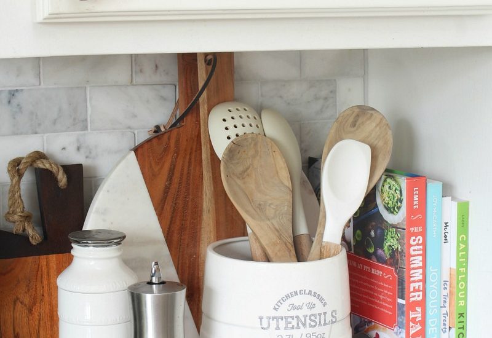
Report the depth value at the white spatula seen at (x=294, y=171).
1.074 m

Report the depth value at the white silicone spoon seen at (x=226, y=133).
1.071 m

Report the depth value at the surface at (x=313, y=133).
1.221 m

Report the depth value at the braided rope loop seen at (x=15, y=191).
1.068 m

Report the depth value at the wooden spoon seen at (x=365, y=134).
1.059 m

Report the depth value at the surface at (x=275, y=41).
0.908 m

